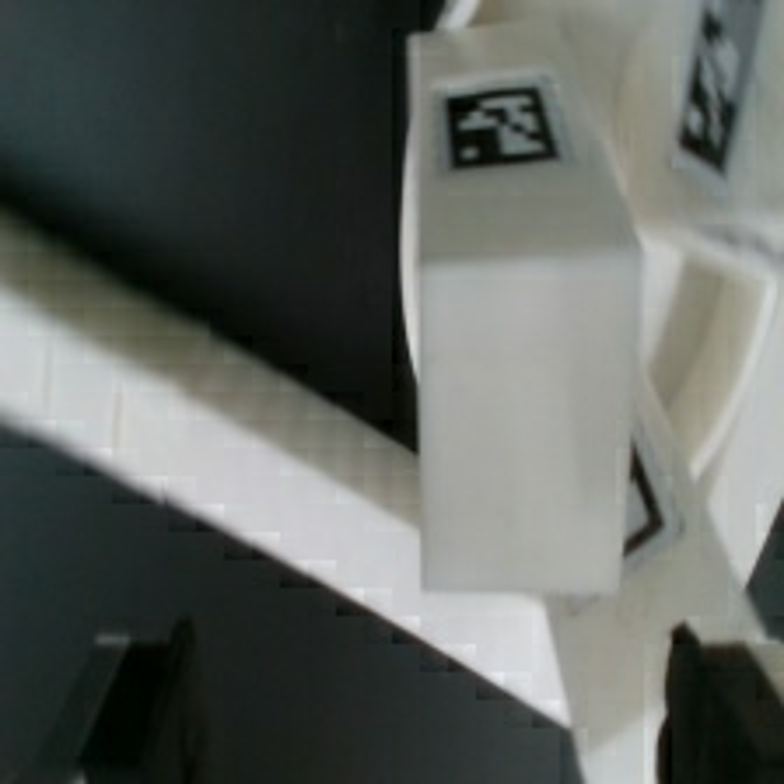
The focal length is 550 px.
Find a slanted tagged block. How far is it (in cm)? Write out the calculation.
Pixel: (530, 253)
Edges: (421, 313), (638, 307)
Apparent span = √((638 − 421)² + (313 − 307)²) = 217 px
True span ≈ 3.4 cm
Depth = focal length × true span / apparent span = 550 × 3.4 / 217 = 8.6 cm
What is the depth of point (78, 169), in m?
0.17
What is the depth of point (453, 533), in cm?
9.6
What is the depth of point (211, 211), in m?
0.18
